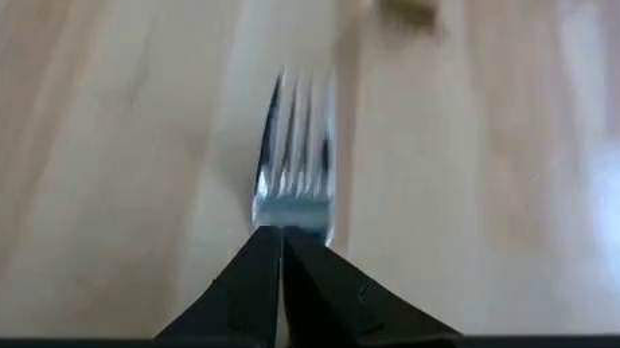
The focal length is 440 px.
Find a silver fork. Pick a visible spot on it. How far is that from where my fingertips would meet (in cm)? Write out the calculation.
Where the fingertips would meet: pixel (289, 246), depth ≈ 10.9 cm
Silver fork: pixel (292, 156), depth ≈ 12.9 cm
Ahead = object depth - fingertip depth = 12.9 - 10.9 = 2.0 cm
Right of the fingertips ≈ 0.3 cm
Down from the fingertips ≈ -2.3 cm
Straight-line distance = sqrt(ahead^2 + right^2 + down^2) = sqrt(2.0^2 + 0.3^2 + (-2.3)^2) = 3.1 cm
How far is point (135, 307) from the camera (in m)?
0.11
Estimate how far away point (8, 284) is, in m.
0.11
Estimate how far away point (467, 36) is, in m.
0.17
